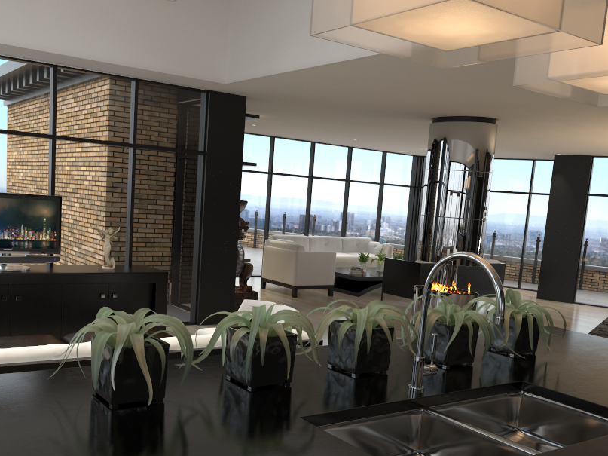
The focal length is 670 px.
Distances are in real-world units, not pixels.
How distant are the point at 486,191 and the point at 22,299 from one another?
5536 millimetres

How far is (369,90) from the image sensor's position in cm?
699

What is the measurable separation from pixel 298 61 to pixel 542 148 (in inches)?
278

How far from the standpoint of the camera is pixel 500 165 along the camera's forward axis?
47.8 ft

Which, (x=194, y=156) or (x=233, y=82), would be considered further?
(x=194, y=156)

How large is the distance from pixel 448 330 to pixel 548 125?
23.8 ft

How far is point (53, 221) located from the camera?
6.43 metres

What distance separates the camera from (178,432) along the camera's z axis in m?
1.42

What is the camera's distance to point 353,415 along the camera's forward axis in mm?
1692

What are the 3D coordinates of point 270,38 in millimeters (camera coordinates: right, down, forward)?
(-319, -1800, 6547)

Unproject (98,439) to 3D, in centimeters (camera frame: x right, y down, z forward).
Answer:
(-43, 44, 134)

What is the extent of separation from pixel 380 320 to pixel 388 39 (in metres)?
0.85

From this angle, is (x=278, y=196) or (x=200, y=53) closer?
(x=200, y=53)

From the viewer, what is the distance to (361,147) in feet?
46.7

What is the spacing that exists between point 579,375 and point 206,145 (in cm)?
609

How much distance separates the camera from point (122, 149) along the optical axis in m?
7.29

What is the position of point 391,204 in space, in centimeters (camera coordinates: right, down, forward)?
(196, -51, 1514)

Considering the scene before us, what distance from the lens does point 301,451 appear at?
1363mm

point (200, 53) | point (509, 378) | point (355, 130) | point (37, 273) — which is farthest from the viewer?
point (355, 130)

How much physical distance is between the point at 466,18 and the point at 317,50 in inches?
170

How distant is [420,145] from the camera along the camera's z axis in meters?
12.9

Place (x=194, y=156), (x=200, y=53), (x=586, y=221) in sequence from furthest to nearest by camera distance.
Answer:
(x=586, y=221) → (x=194, y=156) → (x=200, y=53)

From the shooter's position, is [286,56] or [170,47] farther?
[170,47]
